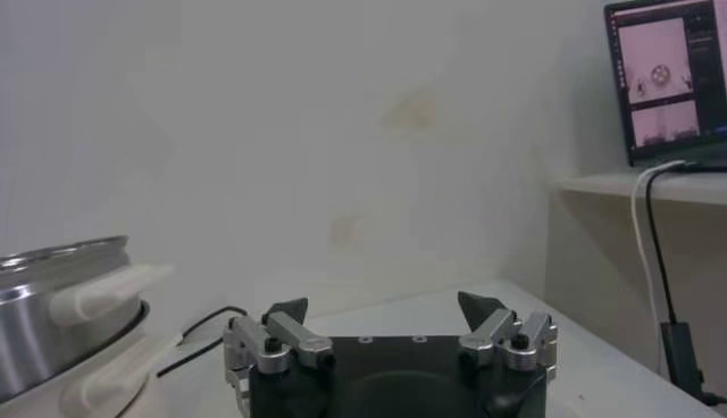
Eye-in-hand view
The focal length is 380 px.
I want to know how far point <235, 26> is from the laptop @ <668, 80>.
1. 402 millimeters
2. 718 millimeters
2. 718 millimeters
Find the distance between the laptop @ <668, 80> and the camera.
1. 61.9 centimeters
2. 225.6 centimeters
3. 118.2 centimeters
1. 61.9 centimeters
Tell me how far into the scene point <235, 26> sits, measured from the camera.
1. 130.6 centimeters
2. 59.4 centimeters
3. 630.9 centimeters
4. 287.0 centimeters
2. 59.4 centimeters
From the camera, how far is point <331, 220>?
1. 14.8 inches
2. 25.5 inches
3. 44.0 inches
2. 25.5 inches
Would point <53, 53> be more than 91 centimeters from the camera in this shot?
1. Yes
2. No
2. No
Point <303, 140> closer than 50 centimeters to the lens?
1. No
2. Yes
1. No
